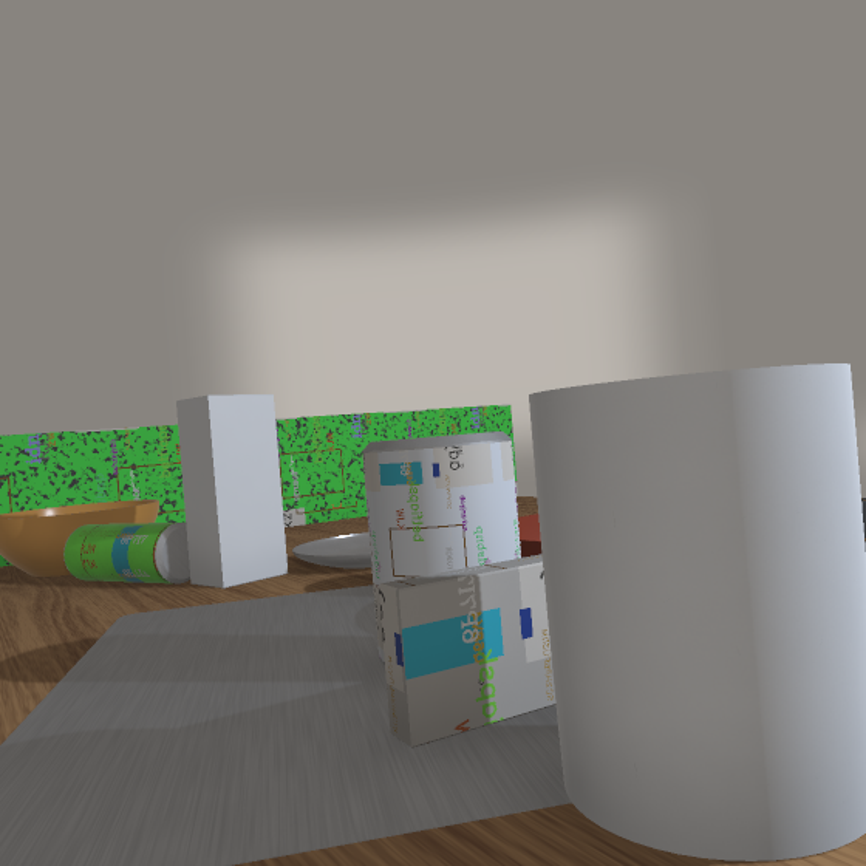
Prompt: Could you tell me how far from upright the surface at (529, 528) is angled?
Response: 5 degrees.

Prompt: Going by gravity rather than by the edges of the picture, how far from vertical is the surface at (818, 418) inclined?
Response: 0 degrees.

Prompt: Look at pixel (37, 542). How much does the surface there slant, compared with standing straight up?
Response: 29 degrees.

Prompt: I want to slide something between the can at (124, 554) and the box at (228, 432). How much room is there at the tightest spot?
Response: 1 cm.

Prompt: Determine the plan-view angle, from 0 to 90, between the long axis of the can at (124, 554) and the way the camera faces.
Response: 59 degrees.

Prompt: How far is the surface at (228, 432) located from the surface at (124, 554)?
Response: 15 cm.

